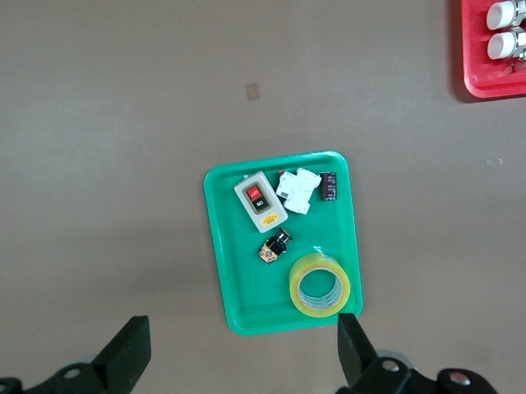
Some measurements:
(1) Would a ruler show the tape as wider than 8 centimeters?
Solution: Yep
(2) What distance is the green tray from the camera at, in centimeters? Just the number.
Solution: 63.2
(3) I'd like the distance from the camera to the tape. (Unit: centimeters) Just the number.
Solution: 59.8
